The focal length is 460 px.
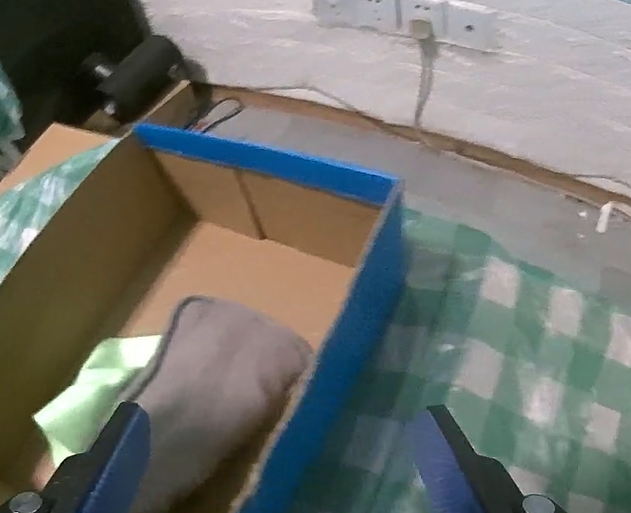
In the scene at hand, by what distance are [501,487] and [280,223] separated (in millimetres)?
306

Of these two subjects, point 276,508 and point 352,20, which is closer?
point 276,508

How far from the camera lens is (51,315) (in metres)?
0.32

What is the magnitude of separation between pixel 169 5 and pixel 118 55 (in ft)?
0.59

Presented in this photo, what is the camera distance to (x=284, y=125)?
1058mm

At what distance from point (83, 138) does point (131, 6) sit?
2.248 feet

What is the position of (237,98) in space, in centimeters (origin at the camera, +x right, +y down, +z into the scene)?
(-19.3, -40.5, 112.8)

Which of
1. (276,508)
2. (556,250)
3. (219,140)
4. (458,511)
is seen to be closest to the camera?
(458,511)

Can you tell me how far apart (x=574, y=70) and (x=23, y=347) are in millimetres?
838

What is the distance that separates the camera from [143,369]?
1.029 feet

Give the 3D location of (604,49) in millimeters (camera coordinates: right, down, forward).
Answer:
(463, -337, 583)

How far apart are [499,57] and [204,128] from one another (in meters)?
0.70

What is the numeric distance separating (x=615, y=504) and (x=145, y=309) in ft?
1.32

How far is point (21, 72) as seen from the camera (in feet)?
2.61

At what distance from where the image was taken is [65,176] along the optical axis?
47.3 centimetres

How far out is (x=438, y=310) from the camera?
12.77 inches

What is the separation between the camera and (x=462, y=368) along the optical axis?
0.952ft

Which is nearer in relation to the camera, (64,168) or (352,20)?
(64,168)

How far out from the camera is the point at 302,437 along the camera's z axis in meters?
0.23

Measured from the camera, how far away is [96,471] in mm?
79

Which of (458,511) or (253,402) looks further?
(253,402)

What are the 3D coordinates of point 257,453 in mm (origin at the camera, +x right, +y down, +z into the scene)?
(-38, 132, 290)

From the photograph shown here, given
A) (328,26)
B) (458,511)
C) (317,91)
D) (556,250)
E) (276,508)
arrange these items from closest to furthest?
(458,511)
(276,508)
(556,250)
(328,26)
(317,91)
